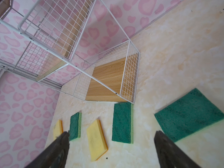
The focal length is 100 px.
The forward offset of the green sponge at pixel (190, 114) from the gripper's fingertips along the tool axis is 0.10 metres.
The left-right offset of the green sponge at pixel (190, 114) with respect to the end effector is 0.17 metres to the right.
